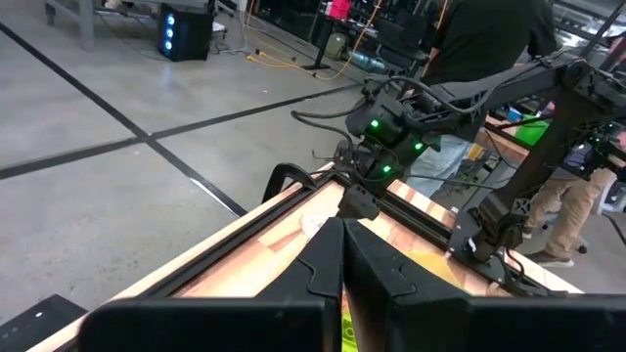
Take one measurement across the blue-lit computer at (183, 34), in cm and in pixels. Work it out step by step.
Physical size ≈ 52.9 cm
Opposite edges: (158, 31), (210, 38)
Size in the image = sqrt((210 - 158)^2 + (38 - 31)^2) = 52 px
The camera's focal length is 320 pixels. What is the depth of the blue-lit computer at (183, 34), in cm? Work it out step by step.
Depth = focal length * physical size / size in the image = 320 * 52.9 / 52 = 325.5 cm
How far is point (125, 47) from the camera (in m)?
3.192
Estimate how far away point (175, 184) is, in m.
1.844
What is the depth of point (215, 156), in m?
2.201
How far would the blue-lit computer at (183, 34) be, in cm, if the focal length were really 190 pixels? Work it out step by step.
Depth = focal length * physical size / size in the image = 190 * 52.9 / 52 = 193.3 cm
